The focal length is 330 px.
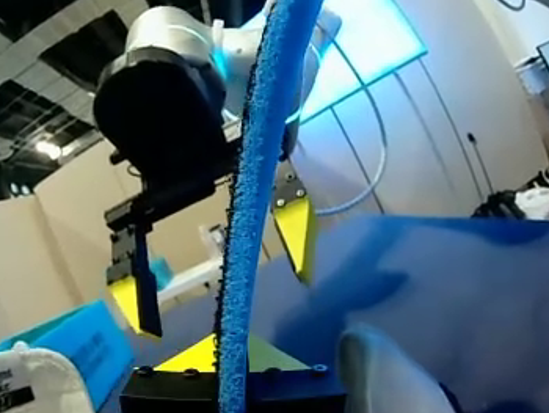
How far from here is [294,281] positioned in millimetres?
638

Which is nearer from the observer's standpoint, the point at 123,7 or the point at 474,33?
the point at 474,33

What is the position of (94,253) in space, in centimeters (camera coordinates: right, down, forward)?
(-134.2, 35.8, 221.9)

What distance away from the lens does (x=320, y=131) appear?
2.052m

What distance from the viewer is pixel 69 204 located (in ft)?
7.250

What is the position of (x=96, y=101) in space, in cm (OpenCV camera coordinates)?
(-10.3, -6.3, 16.8)

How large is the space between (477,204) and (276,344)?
2.259 metres

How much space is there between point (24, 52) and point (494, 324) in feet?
18.898

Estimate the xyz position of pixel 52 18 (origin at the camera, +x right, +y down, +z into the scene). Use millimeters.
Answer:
(-3063, -2739, 3376)

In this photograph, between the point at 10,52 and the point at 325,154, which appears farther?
the point at 10,52

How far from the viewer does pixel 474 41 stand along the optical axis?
2.007 m

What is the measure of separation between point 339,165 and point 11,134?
6.504 metres

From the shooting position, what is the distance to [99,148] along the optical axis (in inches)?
86.06

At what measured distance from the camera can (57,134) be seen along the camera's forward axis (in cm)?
575.9

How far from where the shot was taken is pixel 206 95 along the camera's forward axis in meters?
0.202

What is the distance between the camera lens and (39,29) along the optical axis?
11.190ft

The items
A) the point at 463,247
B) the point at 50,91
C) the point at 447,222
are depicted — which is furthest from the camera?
the point at 50,91

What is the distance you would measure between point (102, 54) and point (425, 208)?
17.700ft

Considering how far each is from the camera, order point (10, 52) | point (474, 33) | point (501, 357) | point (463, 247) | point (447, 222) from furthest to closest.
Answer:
point (10, 52) > point (474, 33) > point (447, 222) > point (463, 247) > point (501, 357)

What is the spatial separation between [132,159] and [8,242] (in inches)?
98.33

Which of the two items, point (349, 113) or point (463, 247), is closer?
point (463, 247)

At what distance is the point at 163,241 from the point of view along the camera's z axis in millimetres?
2179

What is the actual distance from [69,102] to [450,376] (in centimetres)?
683.3
